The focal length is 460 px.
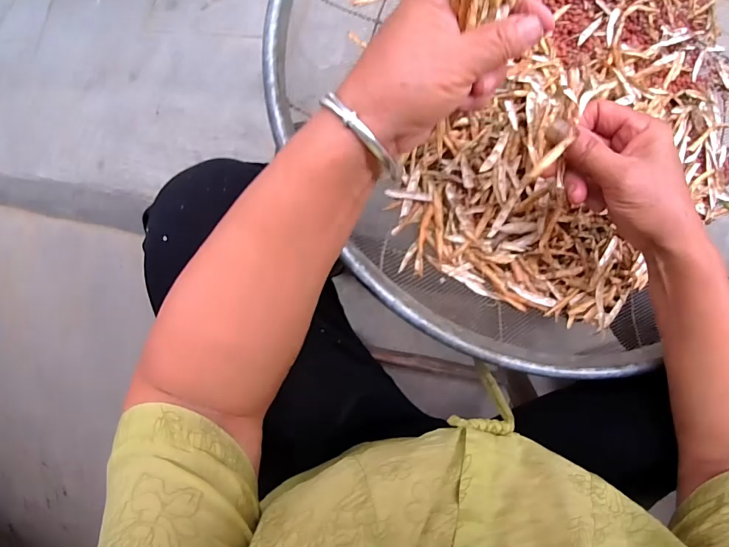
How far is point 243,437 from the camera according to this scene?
272 millimetres

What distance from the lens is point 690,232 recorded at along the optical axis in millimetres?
227

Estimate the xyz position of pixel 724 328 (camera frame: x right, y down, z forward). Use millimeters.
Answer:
(232, 34, 228)

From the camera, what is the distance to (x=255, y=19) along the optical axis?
667mm

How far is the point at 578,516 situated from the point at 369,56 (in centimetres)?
26.0

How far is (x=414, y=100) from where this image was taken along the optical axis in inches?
7.68

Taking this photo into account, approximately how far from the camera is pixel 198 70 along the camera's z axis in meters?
0.683

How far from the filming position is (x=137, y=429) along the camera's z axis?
8.88 inches

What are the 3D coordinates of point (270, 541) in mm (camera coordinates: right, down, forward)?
(-55, 135, 204)

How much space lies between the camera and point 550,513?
20.7 centimetres

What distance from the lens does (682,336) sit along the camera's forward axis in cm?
24.9

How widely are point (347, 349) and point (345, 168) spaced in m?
0.200

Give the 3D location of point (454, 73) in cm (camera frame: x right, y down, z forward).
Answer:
(3.8, -9.2, 19.3)

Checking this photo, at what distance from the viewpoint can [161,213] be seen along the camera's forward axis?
0.291m
